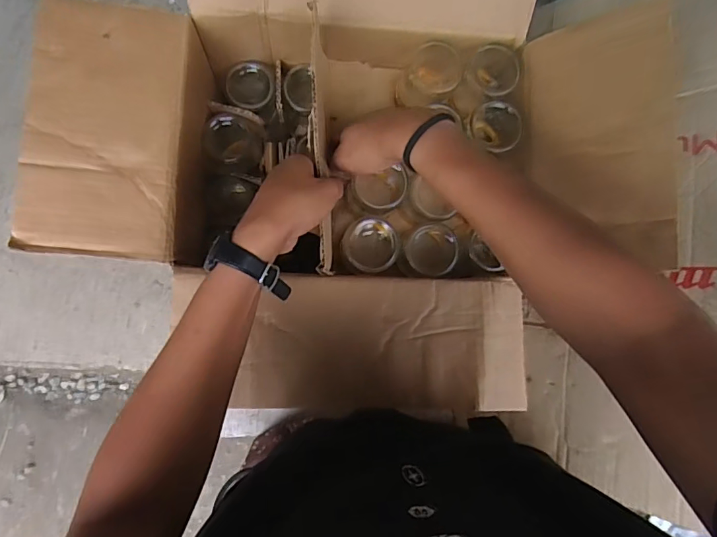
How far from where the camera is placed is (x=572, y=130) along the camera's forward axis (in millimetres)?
439

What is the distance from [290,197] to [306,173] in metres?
0.043

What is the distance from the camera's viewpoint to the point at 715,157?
1.527 feet

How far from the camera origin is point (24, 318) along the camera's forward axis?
132.9cm

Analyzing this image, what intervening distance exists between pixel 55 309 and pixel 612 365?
1.463 meters

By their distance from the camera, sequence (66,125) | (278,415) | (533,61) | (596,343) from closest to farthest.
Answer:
(596,343), (66,125), (533,61), (278,415)

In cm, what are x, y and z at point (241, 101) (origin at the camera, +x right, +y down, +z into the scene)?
(-14.3, -20.3, 56.4)

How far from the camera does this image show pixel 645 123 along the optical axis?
39.7 centimetres

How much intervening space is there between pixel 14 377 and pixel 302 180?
137.9 centimetres

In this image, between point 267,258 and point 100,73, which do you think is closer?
point 267,258

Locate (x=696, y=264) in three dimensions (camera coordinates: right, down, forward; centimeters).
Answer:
(34.2, -0.4, 46.9)

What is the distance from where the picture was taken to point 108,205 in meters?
0.429

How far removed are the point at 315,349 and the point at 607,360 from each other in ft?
0.828

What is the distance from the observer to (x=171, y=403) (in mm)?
308

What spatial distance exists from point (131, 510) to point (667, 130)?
49.3cm

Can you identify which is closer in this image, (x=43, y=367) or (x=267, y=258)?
(x=267, y=258)

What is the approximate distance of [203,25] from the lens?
0.488 m

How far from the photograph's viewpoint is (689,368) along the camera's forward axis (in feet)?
0.839

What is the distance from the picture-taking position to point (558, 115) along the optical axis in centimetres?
45.2

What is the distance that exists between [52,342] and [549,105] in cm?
142.6

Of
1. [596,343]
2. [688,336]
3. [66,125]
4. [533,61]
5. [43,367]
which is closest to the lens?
[688,336]

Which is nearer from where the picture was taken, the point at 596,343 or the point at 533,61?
the point at 596,343

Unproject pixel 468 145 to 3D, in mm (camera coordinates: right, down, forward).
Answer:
(83, -93, 351)
